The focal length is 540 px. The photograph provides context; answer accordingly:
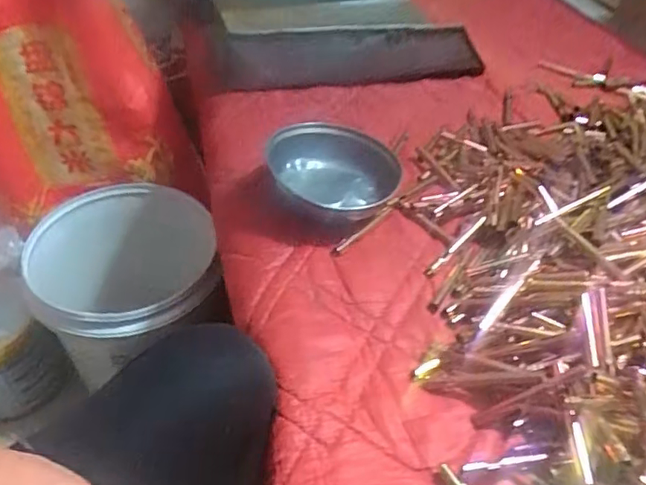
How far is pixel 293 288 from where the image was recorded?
48.7 cm

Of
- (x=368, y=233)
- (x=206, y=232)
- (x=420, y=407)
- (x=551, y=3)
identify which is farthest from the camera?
(x=551, y=3)

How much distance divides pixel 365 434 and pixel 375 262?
172 millimetres

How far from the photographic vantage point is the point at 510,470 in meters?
0.373

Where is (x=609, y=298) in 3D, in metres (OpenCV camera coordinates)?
(0.234, 0.046, 0.439)

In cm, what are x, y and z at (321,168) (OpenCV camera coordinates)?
(-0.1, -8.4, 60.8)

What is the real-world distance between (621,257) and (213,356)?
369 millimetres

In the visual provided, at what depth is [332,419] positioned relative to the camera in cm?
40.0

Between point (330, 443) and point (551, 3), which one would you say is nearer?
point (330, 443)

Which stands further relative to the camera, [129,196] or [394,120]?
[129,196]

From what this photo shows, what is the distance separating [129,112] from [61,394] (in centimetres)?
44.5

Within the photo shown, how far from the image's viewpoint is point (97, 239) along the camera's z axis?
0.930m

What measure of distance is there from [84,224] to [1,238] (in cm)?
12.1

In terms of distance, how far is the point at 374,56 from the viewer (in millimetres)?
702

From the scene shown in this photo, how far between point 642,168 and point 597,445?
38.0 cm

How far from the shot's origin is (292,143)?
595 millimetres

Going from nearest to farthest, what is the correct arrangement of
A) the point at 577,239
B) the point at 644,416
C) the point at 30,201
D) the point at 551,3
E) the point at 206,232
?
the point at 644,416 → the point at 577,239 → the point at 30,201 → the point at 206,232 → the point at 551,3

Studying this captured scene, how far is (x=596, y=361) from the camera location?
0.397 m

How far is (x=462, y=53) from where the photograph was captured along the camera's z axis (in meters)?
0.706

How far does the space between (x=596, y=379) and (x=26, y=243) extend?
0.794 m

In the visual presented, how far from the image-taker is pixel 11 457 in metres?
0.310

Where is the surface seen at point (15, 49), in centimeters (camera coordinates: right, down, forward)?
(-42.2, -26.5, 73.9)

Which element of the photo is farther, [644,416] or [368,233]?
[368,233]
